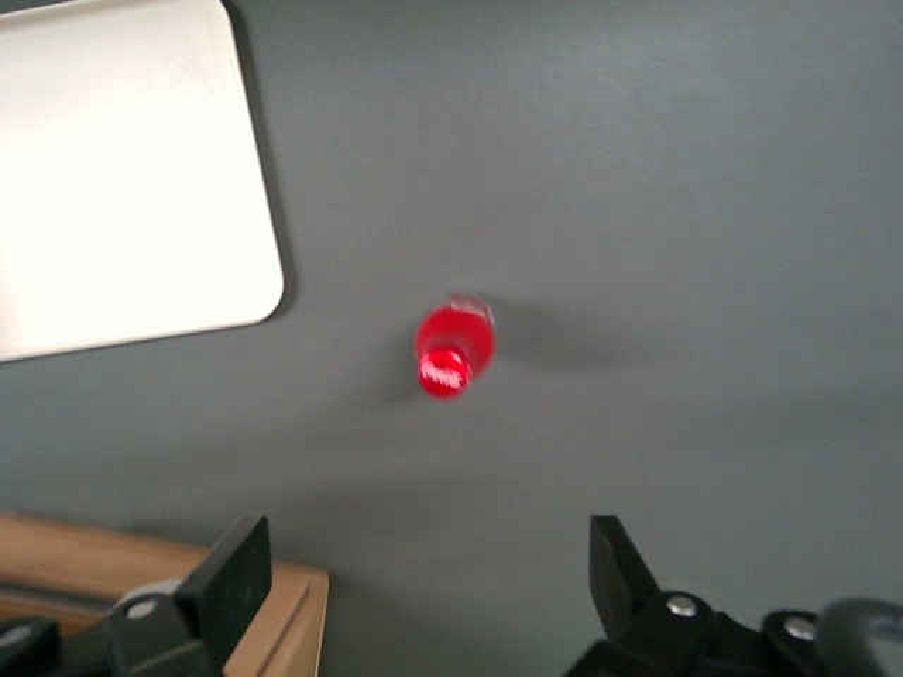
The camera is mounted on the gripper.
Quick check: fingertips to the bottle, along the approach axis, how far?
5.8 inches
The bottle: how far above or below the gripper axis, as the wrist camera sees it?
1.2 inches up
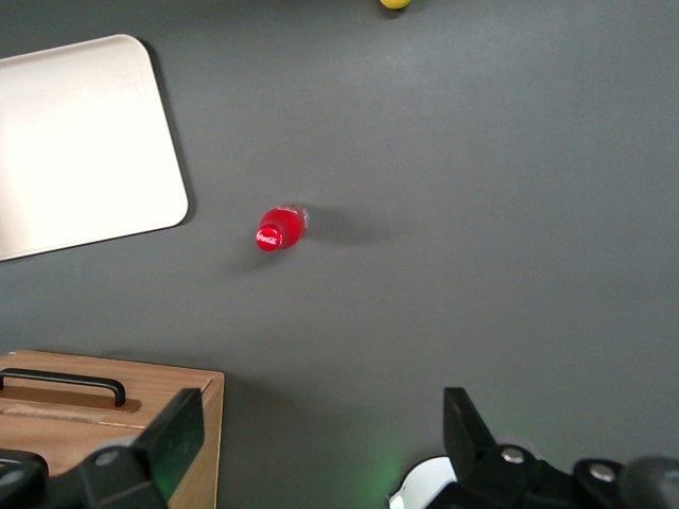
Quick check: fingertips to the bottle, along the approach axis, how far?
13.0 inches
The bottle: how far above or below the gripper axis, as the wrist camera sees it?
1.9 inches up
